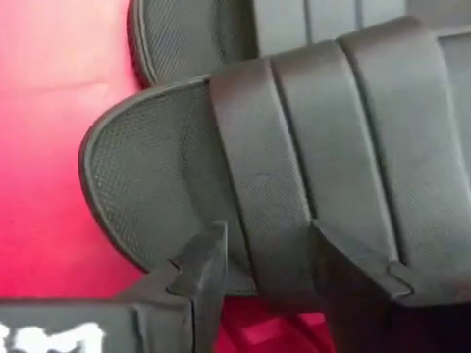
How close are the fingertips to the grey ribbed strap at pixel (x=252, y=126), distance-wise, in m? Close to 0.037 m.
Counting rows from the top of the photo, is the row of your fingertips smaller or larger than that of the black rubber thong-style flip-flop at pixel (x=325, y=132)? The row number is larger for the fingertips.
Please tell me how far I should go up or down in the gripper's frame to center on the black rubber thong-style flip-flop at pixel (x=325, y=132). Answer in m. You'd move 0.033 m up.
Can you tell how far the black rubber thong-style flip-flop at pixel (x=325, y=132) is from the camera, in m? Roughly 0.105 m from the viewpoint.
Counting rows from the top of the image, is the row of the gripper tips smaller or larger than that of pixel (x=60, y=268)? The row number is smaller for the gripper tips.
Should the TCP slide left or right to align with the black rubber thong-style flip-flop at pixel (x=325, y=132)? My answer: right.
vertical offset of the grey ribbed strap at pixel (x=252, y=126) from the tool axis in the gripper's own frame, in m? Go 0.035 m up.
